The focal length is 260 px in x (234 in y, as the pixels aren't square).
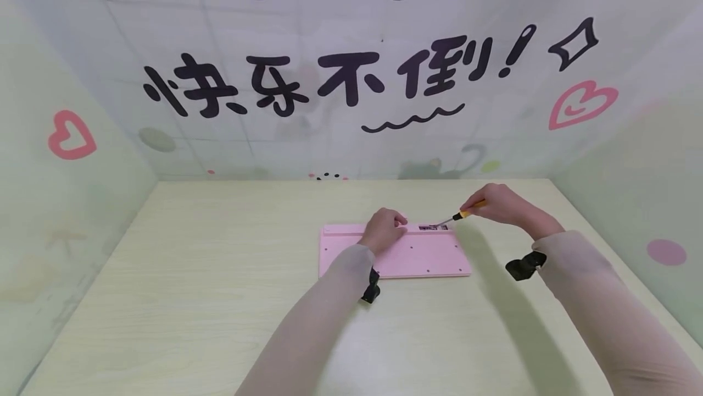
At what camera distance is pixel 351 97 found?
0.442 m

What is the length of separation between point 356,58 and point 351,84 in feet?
0.142

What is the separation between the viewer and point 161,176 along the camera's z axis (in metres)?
0.587

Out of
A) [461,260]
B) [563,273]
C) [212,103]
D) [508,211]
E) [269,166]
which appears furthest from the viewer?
[269,166]

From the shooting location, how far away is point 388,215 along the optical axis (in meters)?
0.458

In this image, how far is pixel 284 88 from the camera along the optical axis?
0.421 m

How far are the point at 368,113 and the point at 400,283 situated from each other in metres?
0.348

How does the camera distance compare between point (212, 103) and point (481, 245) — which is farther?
point (481, 245)

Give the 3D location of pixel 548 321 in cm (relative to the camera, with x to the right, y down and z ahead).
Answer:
(32.3, 22.8, 42.2)

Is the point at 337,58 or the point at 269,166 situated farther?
the point at 269,166

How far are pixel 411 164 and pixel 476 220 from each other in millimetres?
196

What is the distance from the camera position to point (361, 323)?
40.9 cm

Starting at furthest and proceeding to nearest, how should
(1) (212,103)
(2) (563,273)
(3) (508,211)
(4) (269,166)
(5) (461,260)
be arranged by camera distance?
(4) (269,166), (5) (461,260), (1) (212,103), (3) (508,211), (2) (563,273)

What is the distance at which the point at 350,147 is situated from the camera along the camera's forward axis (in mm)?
545

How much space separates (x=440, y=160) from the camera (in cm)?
60.0

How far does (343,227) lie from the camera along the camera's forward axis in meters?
0.508

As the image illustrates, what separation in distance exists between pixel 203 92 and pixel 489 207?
0.502m

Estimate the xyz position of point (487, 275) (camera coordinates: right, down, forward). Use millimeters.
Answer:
(249, 161, 472)

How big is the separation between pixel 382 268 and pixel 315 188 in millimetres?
268

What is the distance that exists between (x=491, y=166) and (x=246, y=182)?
0.597m

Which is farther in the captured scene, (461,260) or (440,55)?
(461,260)

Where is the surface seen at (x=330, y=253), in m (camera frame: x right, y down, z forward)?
(-0.041, 0.117, 0.478)

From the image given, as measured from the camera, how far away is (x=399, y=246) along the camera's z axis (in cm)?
49.3
